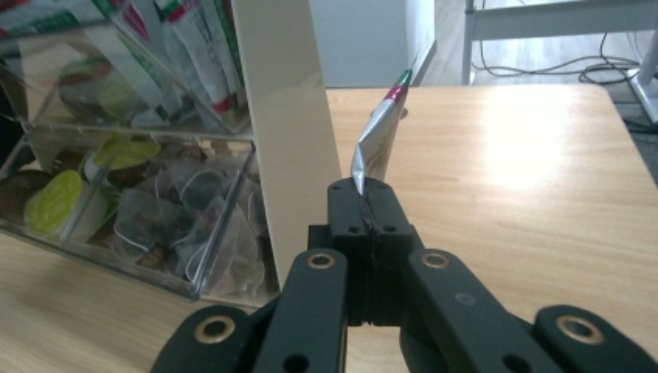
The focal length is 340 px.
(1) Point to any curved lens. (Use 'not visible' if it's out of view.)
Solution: not visible
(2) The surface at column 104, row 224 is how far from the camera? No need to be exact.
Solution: The surface at column 104, row 224 appears at a camera distance of 0.24 meters.
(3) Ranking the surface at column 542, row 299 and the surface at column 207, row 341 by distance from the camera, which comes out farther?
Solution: Out of the surface at column 542, row 299 and the surface at column 207, row 341, the one further from the camera is the surface at column 542, row 299.
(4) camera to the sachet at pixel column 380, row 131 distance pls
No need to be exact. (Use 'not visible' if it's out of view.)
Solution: Looking through the camera, the sachet at pixel column 380, row 131 is about 0.13 meters away.
